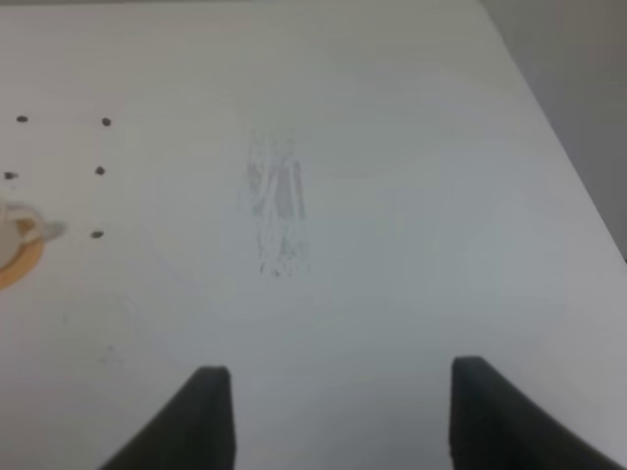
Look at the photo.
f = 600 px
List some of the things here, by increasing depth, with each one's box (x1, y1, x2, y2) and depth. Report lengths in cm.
white cup: [0, 200, 44, 269], 42.0 cm
orange coaster: [0, 220, 44, 290], 43.2 cm

